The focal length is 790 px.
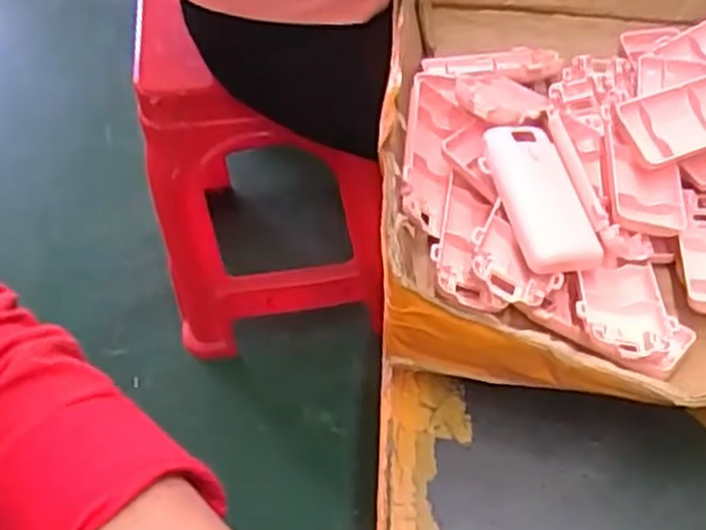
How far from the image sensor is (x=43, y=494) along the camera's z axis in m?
0.297

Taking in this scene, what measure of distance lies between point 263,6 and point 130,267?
727mm

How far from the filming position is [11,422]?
31.9 centimetres

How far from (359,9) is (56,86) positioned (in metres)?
1.082

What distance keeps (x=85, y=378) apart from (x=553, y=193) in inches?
9.64

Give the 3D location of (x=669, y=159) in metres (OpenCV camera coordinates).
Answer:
(0.180, -0.060, 0.438)

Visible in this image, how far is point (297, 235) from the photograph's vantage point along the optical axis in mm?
1435

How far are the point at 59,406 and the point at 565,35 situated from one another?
16.95 inches

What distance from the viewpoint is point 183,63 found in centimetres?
102.8

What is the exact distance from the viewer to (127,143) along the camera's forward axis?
1575mm

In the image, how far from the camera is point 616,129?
1.483 ft

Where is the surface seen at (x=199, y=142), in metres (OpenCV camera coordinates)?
(-0.180, -0.144, 1.049)

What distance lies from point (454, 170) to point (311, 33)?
44.3 centimetres

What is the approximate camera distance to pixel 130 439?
32.0 centimetres

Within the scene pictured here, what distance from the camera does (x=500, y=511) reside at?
1.209ft

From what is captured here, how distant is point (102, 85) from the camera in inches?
67.52

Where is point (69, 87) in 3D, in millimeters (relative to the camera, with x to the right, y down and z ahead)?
(-541, -338, 1747)
